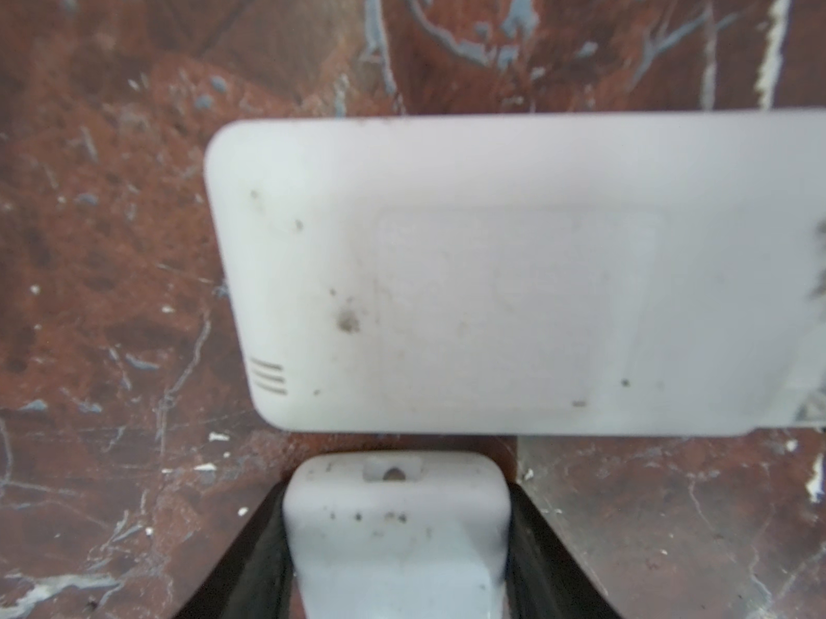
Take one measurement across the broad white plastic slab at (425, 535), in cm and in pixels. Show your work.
True size: about 5.2 cm
Edge pixels: (287, 535), (507, 535)
Size in the image = 507 - 287 = 220 px
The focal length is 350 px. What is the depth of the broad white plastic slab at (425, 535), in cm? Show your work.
Depth = focal length * true size / size in the image = 350 * 5.2 / 220 = 8.3 cm
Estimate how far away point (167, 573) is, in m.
0.112
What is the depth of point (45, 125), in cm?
6.2
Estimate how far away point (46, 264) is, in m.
0.072
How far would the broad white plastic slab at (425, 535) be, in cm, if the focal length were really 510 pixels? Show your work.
Depth = focal length * true size / size in the image = 510 * 5.2 / 220 = 12.1 cm
